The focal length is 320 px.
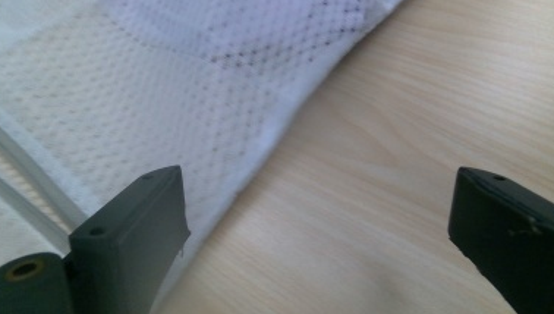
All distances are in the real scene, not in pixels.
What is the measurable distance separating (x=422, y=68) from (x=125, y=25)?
199mm

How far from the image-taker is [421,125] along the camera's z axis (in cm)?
17.0

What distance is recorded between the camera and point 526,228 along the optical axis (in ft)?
0.21

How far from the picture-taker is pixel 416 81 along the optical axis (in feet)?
0.61

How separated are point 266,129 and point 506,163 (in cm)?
12.3

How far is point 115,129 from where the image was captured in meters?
0.18

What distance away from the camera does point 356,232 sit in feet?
0.47

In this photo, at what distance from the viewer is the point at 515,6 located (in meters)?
0.21

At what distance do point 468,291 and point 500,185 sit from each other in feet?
0.25

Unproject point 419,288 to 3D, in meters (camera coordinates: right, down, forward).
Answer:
(0.060, 0.055, 0.131)

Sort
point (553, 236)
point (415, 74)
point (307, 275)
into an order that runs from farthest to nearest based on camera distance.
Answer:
point (415, 74) → point (307, 275) → point (553, 236)

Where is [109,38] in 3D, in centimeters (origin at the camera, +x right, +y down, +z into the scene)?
(-11.4, -8.0, 22.0)

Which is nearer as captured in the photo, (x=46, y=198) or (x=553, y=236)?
(x=553, y=236)

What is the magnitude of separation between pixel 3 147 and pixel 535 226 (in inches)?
9.47

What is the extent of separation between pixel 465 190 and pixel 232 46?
6.11 inches

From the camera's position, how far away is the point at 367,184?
156mm

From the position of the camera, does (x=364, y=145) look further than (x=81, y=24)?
No

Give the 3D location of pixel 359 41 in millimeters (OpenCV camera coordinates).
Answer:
(54, -75, 205)

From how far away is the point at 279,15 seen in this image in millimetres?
191

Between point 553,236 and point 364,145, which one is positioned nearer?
point 553,236

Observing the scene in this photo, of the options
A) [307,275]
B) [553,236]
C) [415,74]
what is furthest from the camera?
[415,74]

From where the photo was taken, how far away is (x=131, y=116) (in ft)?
0.61

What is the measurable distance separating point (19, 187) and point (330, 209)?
163 millimetres
